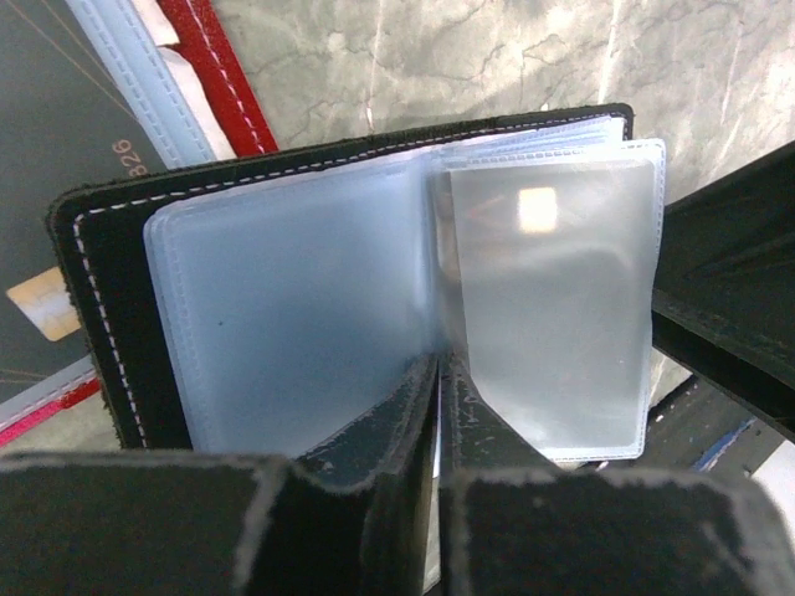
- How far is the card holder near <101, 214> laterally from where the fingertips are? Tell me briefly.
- Close to 50 mm to the left.
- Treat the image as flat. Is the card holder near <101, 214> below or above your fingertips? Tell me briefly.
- In the image, the card holder near <101, 214> is above the fingertips.
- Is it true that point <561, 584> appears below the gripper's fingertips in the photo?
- Yes.
